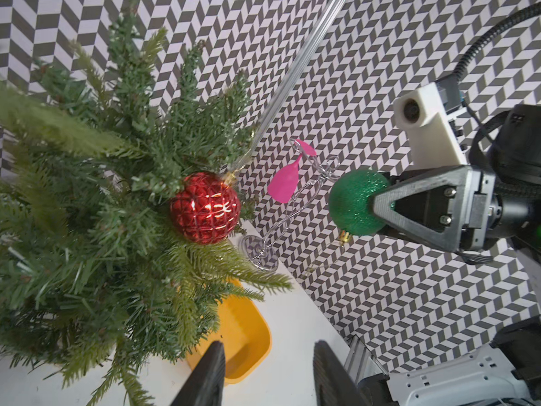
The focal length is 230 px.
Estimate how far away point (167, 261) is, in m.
0.180
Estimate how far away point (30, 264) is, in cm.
13.9
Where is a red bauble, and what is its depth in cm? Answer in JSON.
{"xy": [205, 208], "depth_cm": 16.7}
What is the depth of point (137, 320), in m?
0.208
